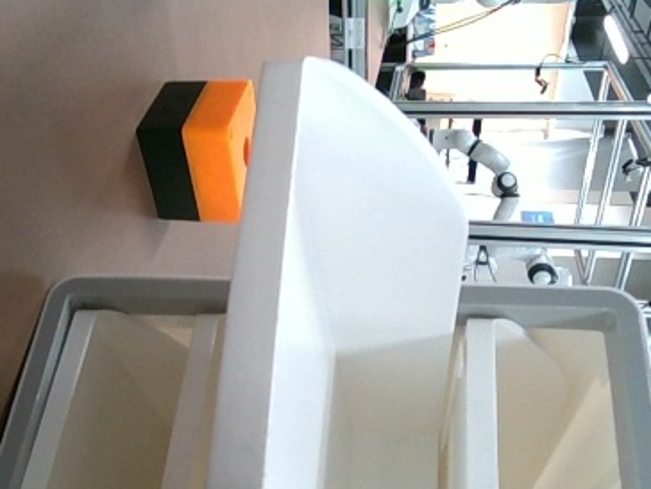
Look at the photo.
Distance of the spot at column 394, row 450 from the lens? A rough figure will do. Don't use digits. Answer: thirty-seven centimetres
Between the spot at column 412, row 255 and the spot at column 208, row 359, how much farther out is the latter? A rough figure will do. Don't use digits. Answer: six centimetres
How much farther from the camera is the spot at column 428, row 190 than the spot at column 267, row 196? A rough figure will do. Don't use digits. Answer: seven centimetres
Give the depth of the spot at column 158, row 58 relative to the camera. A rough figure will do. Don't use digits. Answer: fifty centimetres
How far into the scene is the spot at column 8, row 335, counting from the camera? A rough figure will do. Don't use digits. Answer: thirty-two centimetres
